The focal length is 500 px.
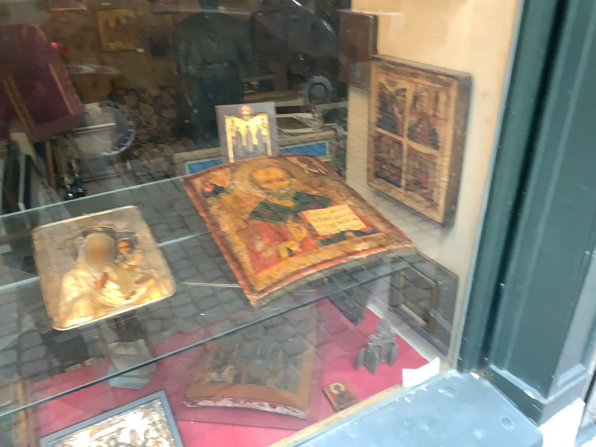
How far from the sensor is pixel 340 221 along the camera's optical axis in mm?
1052

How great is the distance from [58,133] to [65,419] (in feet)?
2.56

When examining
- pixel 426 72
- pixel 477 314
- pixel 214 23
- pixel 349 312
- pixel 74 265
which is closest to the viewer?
pixel 214 23

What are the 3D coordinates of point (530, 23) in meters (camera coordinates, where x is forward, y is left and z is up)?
(0.86, -0.41, 0.35)

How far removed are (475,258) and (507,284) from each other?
9cm

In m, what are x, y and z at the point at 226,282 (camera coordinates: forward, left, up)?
(0.85, 0.11, -0.10)

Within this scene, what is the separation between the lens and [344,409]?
1173mm

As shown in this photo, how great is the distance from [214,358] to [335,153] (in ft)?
1.45

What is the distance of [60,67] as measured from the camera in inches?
22.3

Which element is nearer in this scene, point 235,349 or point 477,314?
point 235,349

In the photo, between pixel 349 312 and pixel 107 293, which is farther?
pixel 349 312

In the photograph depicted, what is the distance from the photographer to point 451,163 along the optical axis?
1.09m

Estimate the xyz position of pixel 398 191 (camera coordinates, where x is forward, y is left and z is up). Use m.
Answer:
(0.94, -0.20, 0.06)

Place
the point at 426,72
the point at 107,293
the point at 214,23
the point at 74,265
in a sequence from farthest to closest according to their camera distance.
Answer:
the point at 107,293
the point at 426,72
the point at 74,265
the point at 214,23

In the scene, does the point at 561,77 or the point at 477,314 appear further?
the point at 477,314

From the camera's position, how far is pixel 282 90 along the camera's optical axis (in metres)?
0.72

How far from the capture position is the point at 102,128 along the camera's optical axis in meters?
0.62

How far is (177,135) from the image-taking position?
67 cm

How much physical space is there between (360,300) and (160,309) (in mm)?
392

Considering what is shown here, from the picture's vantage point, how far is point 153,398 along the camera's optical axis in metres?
1.11

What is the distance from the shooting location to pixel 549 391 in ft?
3.78

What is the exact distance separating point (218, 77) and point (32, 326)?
1.42 ft

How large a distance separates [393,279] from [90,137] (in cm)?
67
